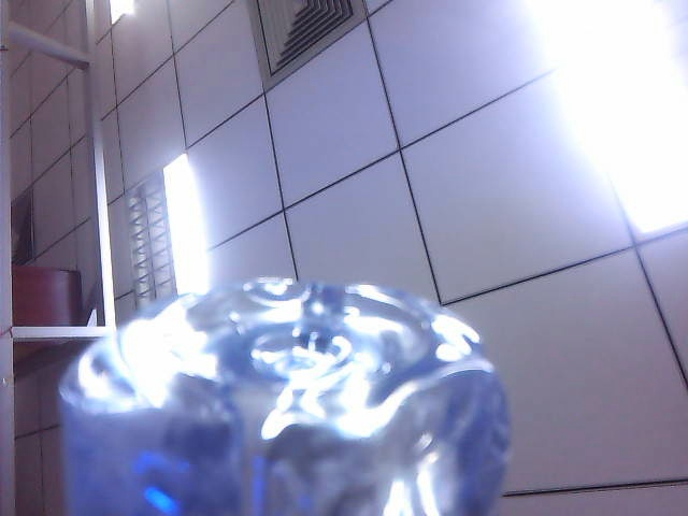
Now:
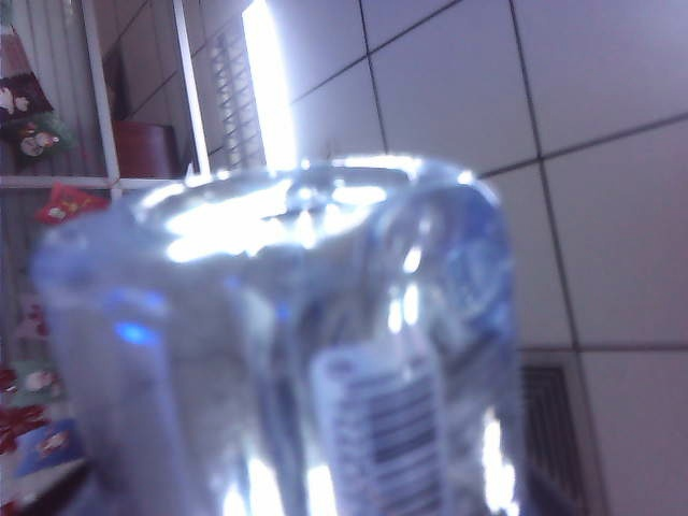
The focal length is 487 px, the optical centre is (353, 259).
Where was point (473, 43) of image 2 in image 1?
[376, 204]
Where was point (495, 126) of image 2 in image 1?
[399, 275]
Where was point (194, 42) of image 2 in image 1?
[112, 191]
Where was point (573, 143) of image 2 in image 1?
[468, 291]
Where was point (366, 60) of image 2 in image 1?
[281, 214]
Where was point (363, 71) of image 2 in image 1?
[279, 224]
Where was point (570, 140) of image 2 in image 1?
[465, 288]
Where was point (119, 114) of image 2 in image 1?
[21, 257]
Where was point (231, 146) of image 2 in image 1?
[141, 291]
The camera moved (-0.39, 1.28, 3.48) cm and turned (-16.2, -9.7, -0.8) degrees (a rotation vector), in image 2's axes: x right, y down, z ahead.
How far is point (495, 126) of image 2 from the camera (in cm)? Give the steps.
Same point in image 1: (399, 275)
Lens distortion: small
With the camera's turn undone = (399, 275) rotated by (16.2, 9.7, 0.8) degrees = (489, 134)
Disparity in y = 134 - 126 = 8 px, too small to triangulate
Depth ≈ 139.1 cm
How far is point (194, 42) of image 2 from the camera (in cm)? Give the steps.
Same point in image 1: (112, 191)
Lens distortion: small
With the camera's turn undone = (112, 191) rotated by (16.2, 9.7, 0.8) degrees = (195, 48)
Disparity in y = 48 - 42 = 6 px, too small to triangulate
Depth ≈ 248.4 cm
